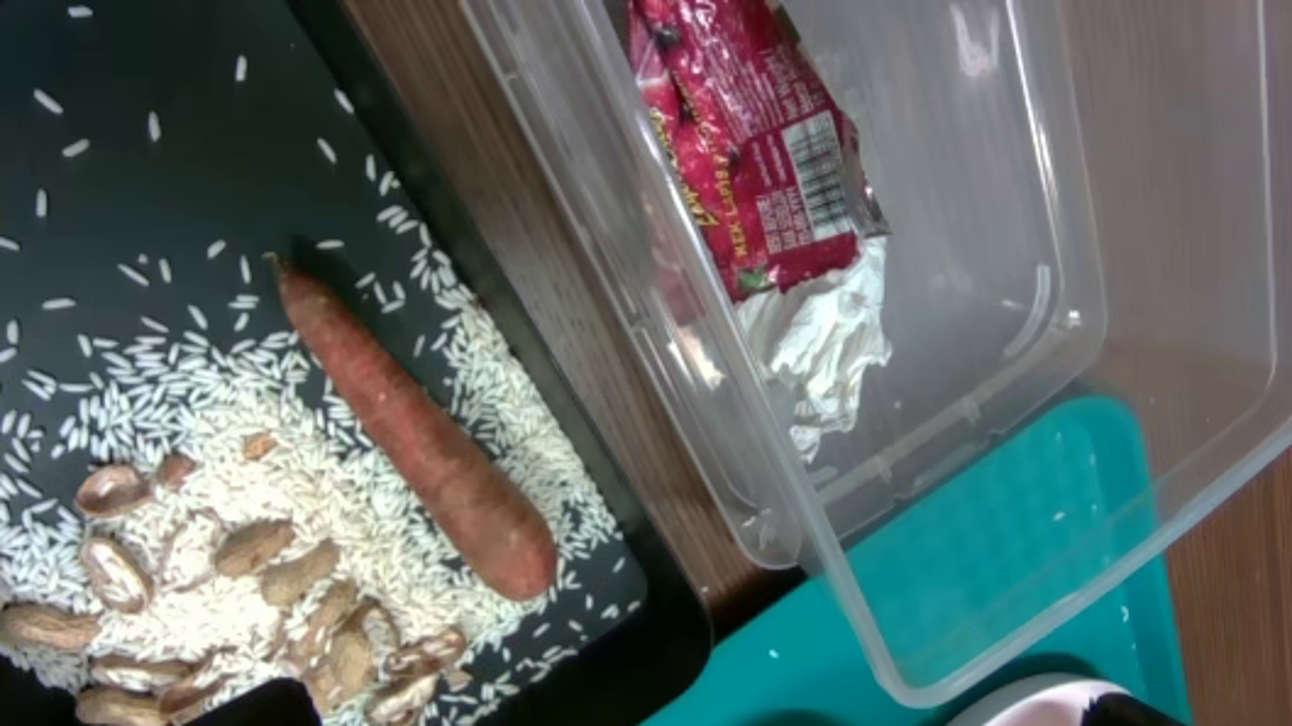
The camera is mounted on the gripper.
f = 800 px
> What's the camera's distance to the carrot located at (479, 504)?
Depth: 24.4 centimetres.
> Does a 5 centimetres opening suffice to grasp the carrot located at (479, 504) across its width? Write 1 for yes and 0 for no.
1
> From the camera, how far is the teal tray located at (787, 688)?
Its depth is about 35.5 centimetres.
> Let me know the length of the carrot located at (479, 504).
Around 12.0 centimetres long.
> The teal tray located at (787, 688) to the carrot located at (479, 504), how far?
About 17.9 centimetres, straight-line.
